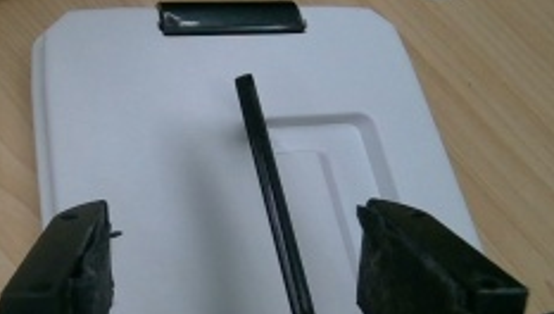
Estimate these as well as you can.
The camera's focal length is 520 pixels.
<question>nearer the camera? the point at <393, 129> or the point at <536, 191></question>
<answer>point at <393, 129></answer>
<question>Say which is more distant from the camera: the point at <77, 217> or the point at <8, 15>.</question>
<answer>point at <8, 15></answer>
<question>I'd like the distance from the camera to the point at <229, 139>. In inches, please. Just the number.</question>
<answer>8.5</answer>
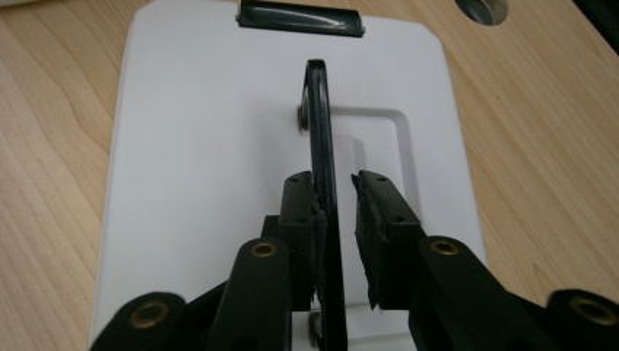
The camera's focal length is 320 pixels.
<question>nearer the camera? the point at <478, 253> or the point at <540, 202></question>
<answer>point at <478, 253></answer>
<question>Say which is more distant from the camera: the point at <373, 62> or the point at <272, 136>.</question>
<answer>point at <373, 62></answer>
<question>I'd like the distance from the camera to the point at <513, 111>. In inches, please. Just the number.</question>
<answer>8.8</answer>
